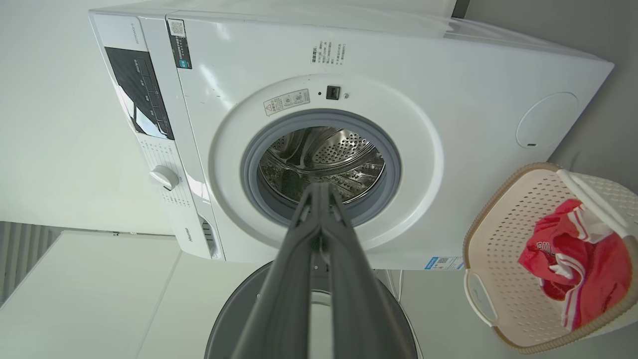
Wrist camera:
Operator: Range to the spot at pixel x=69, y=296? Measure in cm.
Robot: 136.8 cm
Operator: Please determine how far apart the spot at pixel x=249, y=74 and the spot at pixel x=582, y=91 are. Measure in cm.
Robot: 55.9 cm
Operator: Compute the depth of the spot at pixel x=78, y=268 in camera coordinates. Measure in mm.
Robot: 1546 mm
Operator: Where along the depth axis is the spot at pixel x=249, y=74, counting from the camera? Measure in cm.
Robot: 37.6 cm
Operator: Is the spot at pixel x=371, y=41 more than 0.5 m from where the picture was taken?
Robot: no
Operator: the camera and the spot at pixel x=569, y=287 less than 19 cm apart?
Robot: no
